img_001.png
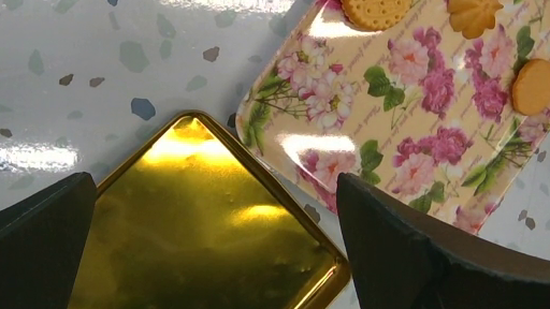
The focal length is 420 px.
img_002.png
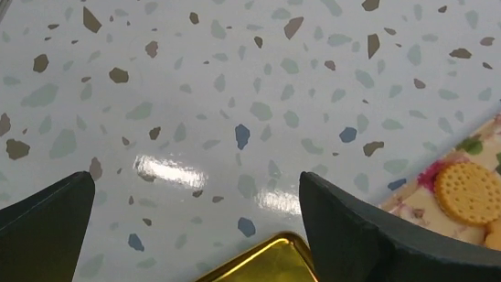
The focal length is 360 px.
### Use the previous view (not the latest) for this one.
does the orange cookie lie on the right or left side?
right

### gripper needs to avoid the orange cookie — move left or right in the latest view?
left

